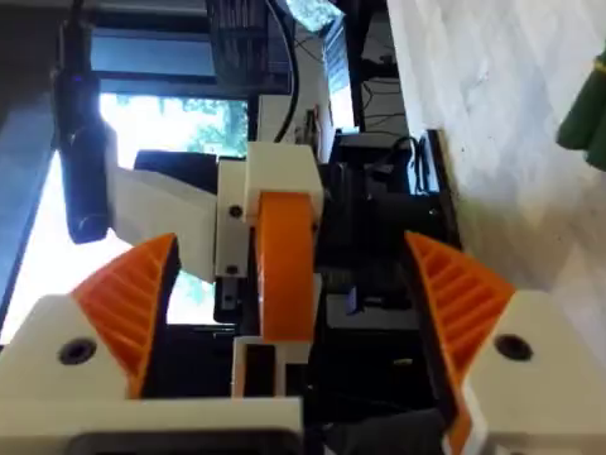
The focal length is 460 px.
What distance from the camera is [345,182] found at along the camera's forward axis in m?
0.385

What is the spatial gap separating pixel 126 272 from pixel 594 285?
0.222 meters

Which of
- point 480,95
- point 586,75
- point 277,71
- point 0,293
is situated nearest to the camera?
point 586,75

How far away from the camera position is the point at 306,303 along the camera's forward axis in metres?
0.182

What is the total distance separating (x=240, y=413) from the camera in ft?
0.301

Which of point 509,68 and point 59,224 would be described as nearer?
point 509,68

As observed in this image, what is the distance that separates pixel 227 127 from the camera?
3.015 meters

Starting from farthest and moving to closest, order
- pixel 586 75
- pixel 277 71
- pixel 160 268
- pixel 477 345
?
pixel 277 71
pixel 586 75
pixel 160 268
pixel 477 345

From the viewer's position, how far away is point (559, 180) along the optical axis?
264 millimetres

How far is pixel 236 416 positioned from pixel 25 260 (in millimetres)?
2681

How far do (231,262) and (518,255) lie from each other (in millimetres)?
185

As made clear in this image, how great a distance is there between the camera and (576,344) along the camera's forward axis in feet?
0.389

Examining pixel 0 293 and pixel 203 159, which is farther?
pixel 0 293

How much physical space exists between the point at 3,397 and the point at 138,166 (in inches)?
9.70

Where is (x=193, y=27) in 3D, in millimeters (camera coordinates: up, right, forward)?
(1337, -729, 3033)

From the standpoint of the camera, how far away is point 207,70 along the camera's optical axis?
2.990 metres

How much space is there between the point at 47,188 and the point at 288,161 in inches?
105.54

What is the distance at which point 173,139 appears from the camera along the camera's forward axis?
9.725 ft

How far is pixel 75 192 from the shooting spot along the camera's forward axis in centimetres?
30.9

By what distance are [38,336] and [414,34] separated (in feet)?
1.732

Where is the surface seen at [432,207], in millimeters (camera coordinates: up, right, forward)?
(17, 113, 412)

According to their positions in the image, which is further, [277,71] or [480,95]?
[277,71]

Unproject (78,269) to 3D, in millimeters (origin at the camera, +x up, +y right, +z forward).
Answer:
(-221, -1171, 2367)
